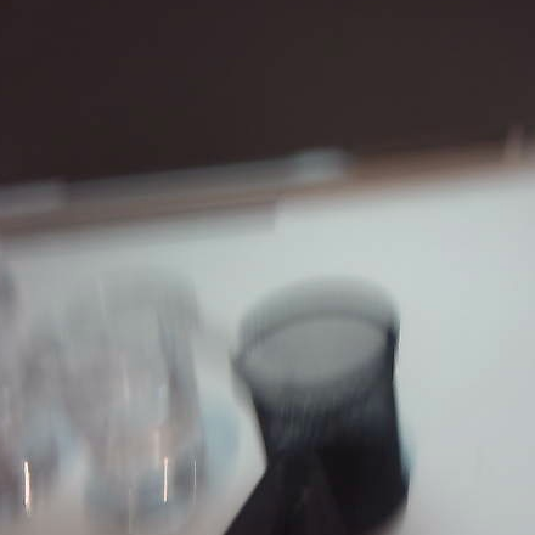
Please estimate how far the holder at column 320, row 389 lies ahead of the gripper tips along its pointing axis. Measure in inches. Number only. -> 5.4
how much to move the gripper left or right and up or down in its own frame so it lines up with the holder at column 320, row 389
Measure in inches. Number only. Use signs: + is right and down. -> -0.3, 4.5
